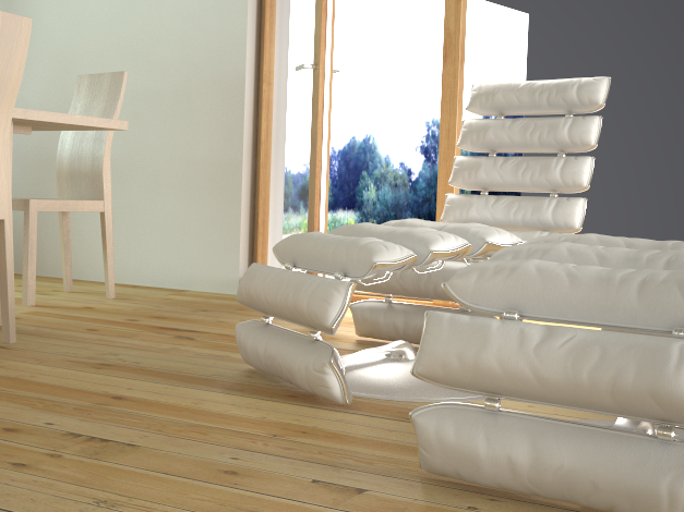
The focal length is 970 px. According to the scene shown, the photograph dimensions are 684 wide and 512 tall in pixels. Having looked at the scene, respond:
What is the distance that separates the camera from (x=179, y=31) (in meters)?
4.71

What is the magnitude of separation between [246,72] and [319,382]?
2610 millimetres

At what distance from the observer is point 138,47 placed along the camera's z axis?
15.8 ft

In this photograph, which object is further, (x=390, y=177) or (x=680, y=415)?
(x=390, y=177)

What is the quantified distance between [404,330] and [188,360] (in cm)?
75

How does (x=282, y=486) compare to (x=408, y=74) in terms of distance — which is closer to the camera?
(x=282, y=486)

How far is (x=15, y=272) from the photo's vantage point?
17.2ft

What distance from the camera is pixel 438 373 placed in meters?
1.68

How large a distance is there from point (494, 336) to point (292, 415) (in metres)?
0.71

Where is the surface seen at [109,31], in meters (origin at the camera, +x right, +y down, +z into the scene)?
(-1.20, -1.16, 4.90)

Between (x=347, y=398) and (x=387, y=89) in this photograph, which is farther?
(x=387, y=89)

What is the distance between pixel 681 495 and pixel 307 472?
2.07 feet

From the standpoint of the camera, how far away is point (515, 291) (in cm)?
172

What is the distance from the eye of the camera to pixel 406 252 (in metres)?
2.32

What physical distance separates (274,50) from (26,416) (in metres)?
2.76

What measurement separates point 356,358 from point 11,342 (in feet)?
3.75

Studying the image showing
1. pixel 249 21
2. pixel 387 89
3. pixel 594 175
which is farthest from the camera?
pixel 387 89

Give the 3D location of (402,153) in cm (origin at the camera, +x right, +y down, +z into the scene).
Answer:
(162, -281, 2641)

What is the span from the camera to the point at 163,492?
159cm

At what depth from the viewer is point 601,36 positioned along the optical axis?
13.1 ft

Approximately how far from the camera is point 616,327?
1.63 meters

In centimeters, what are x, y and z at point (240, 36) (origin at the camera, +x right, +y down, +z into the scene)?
(-48, -105, 456)

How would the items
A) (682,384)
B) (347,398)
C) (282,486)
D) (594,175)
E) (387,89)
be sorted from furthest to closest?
(387,89)
(594,175)
(347,398)
(282,486)
(682,384)
